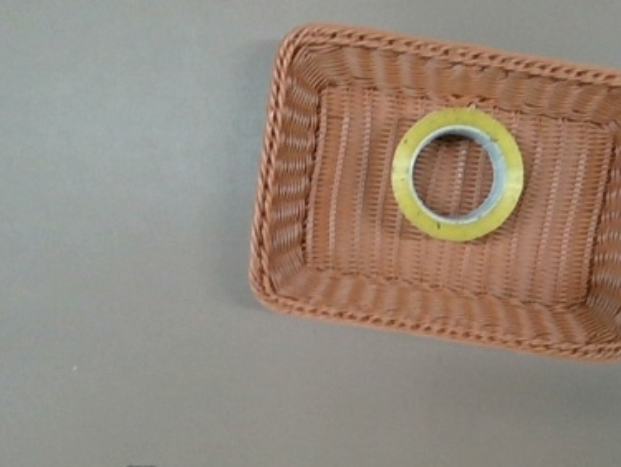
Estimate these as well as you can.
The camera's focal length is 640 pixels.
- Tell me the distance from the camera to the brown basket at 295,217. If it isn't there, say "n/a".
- ~0.601 metres
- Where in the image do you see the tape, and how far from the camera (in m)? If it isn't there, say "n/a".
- 456,174, 0.593 metres
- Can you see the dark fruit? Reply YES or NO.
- NO
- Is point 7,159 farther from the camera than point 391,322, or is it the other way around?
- point 7,159
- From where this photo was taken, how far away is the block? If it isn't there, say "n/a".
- n/a
